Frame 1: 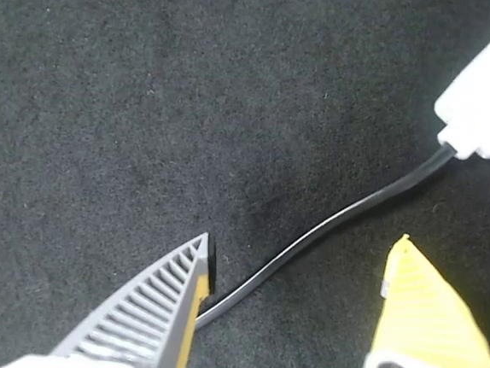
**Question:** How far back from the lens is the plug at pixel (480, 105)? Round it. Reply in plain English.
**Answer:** The plug at pixel (480, 105) sits about 13 cm away.

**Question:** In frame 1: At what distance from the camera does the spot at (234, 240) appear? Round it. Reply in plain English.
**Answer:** Depth: 15 cm.

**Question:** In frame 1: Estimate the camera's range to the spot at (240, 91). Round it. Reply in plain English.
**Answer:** The depth is 15 cm.

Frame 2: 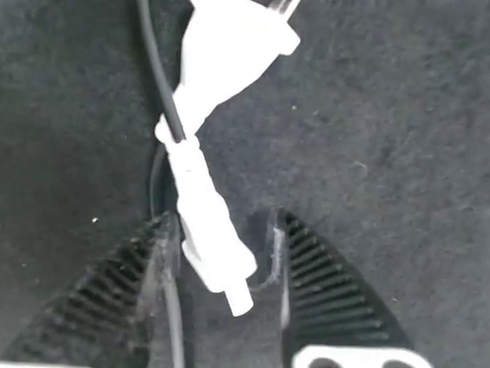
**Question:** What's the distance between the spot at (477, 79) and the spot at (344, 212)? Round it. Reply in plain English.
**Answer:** Roughly 5 cm.

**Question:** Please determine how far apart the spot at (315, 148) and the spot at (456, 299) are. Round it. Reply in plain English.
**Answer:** Around 7 cm, point to point.

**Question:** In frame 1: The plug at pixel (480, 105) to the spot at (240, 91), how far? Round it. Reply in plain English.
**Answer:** It comes to 8 cm.

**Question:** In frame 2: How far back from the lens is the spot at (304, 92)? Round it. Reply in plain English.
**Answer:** Somewhere near 11 cm.

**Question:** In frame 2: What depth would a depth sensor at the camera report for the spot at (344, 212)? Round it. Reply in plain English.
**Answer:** 13 cm or so.

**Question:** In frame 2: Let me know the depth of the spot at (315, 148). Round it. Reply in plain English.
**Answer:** It's roughly 12 cm from the lens.

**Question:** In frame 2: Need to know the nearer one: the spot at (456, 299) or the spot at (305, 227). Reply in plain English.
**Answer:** The spot at (305, 227) is in front.

